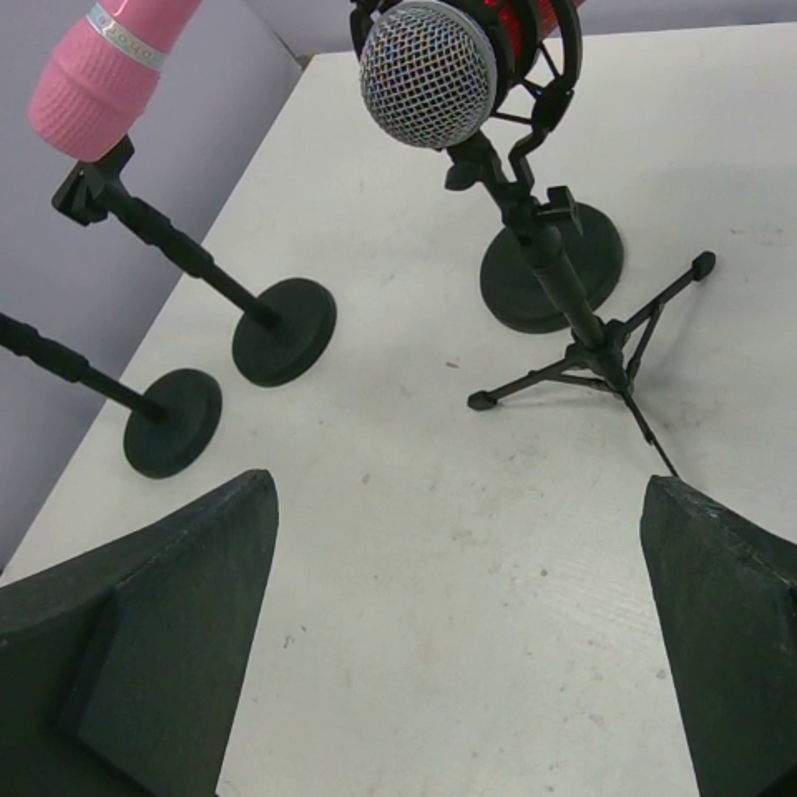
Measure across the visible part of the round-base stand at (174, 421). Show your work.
Actual span ≈ 10.7 cm
Opposite edges: (142, 474), (204, 374)
Span in pixels = √((204 − 142)² + (474 − 374)²) = 118 px
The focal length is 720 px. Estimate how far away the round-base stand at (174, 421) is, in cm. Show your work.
Depth = focal length × actual span ÷ span in pixels = 720 × 10.7 ÷ 118 = 65.3 cm
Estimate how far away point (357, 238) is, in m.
0.69
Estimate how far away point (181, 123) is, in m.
0.82
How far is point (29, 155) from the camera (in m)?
0.69
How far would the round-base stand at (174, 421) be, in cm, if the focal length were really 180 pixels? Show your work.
Depth = focal length × actual span ÷ span in pixels = 180 × 10.7 ÷ 118 = 16.3 cm
